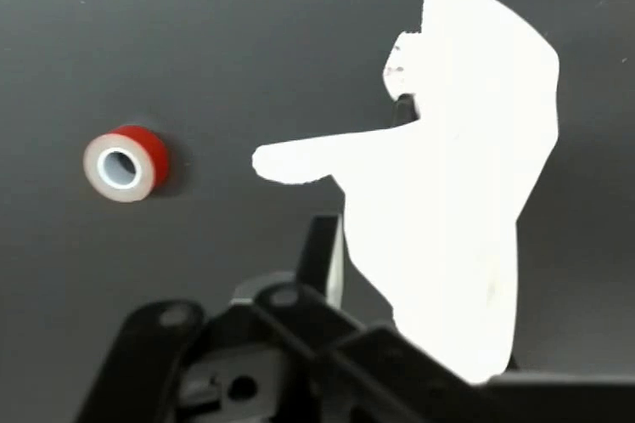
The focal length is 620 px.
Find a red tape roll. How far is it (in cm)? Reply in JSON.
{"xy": [125, 159], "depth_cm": 46.2}
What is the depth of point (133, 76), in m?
0.445
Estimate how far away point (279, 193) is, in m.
0.463
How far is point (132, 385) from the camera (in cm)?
9.1
